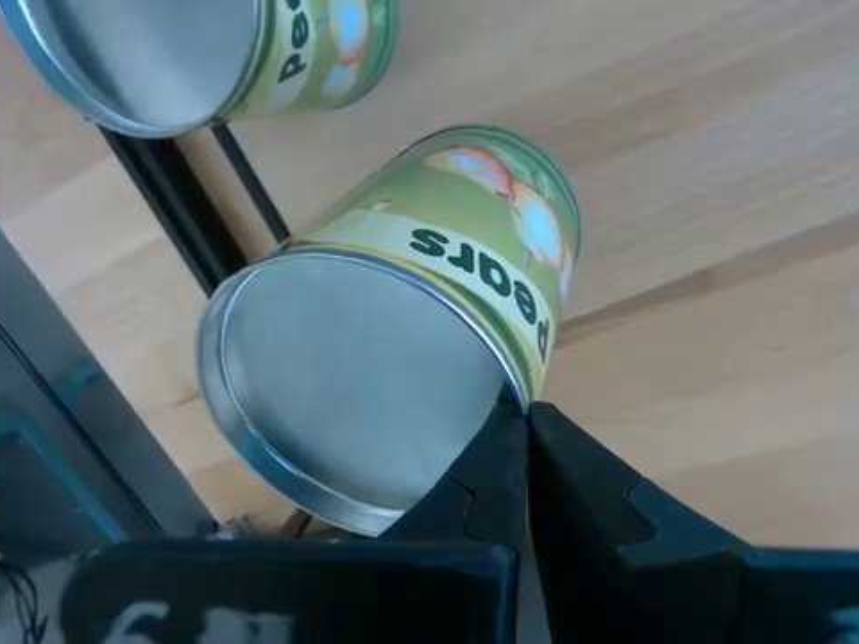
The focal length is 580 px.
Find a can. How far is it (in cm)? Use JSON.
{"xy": [163, 65], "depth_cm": 13.6}
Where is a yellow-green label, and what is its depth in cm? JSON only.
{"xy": [466, 215], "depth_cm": 12.1}
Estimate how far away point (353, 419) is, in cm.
13.4
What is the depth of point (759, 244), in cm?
22.1
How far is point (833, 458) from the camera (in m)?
0.302
